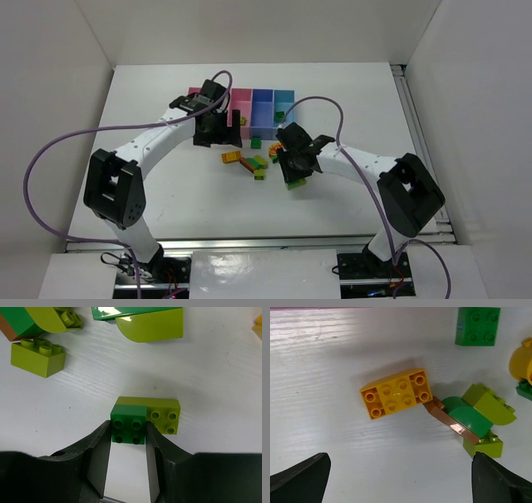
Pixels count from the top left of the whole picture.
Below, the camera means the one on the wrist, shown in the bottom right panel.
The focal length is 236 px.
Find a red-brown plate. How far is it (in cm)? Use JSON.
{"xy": [448, 418], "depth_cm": 22.5}
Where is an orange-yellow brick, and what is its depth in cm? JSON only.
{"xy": [397, 393], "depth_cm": 21.9}
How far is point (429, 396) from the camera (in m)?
0.223
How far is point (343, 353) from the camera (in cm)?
21.6
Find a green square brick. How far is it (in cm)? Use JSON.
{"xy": [477, 326], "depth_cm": 20.4}
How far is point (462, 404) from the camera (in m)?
0.228
